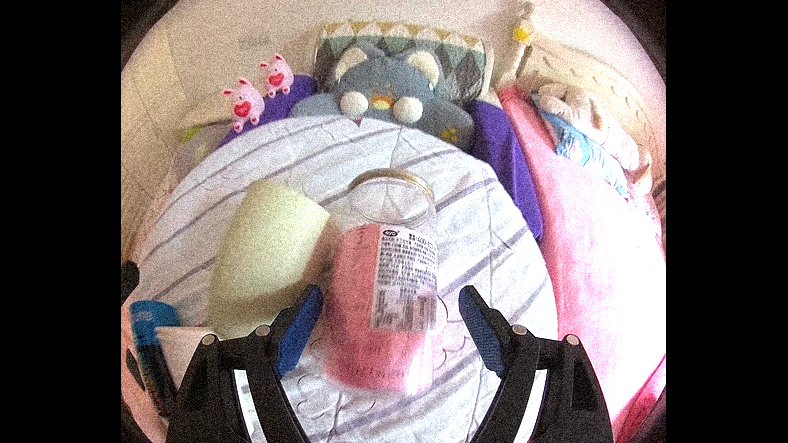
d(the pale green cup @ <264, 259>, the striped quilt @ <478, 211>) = 187 millimetres
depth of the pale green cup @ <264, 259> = 103 millimetres
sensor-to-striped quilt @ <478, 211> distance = 196 millimetres
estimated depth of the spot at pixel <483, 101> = 588 millimetres
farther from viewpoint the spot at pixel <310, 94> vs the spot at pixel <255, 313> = the spot at pixel <310, 94>
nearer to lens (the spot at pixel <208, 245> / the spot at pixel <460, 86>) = the spot at pixel <208, 245>
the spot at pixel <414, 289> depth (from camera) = 101 millimetres
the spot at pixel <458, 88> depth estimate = 596 millimetres
